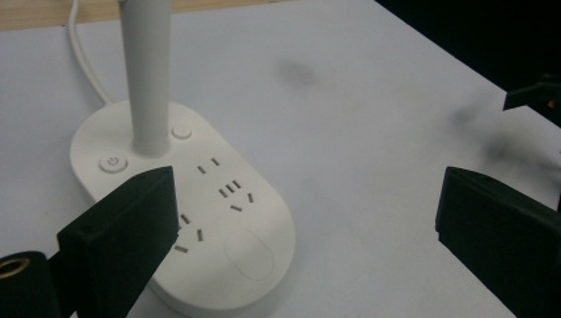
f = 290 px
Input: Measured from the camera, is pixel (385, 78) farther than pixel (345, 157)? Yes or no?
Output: yes
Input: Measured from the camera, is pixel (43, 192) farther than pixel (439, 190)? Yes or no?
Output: no
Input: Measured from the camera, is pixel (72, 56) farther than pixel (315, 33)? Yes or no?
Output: no
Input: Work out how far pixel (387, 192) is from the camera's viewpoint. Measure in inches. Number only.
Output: 11.5
